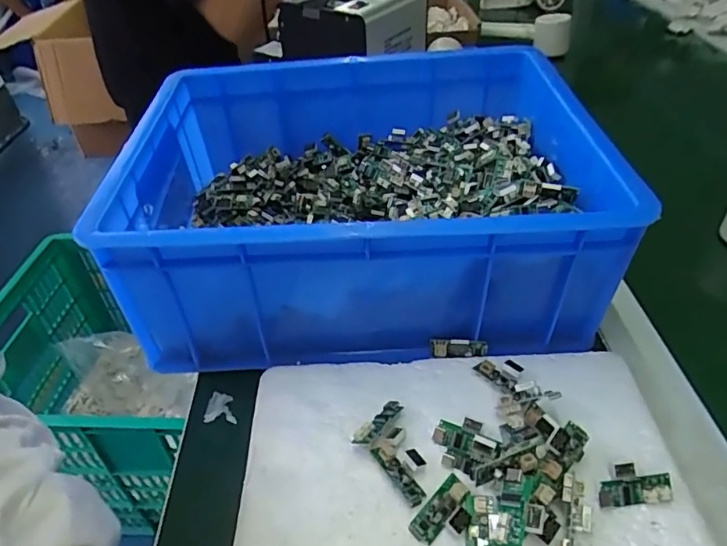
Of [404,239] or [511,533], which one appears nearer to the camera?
[511,533]

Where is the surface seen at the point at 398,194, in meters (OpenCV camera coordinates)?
(0.031, -0.071, 0.462)

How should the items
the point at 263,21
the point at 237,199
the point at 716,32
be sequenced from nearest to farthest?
the point at 237,199, the point at 263,21, the point at 716,32

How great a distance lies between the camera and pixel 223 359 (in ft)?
1.19

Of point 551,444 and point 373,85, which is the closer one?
point 551,444

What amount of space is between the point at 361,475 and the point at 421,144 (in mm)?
309

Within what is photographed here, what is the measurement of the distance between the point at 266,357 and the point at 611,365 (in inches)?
9.31

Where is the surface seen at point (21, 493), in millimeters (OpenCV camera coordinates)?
(-174, 112, 260)

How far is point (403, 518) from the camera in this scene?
0.901 feet

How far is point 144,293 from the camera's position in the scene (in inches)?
12.76

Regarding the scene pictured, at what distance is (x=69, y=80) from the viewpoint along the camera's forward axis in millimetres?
1212

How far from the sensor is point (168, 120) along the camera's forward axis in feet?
1.40

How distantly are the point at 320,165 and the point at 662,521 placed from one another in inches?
15.13

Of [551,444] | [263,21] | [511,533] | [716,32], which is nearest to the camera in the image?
[511,533]

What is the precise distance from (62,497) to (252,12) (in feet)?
2.34

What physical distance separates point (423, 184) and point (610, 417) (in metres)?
0.24

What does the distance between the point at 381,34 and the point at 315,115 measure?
0.470ft

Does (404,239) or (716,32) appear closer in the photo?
(404,239)

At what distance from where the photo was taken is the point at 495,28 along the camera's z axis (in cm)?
88.1

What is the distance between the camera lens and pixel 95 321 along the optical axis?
1172mm

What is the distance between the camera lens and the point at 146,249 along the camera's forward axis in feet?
0.97

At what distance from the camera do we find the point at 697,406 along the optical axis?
32.9 cm

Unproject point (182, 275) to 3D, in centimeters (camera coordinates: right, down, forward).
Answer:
(-11.1, 0.2, 31.3)
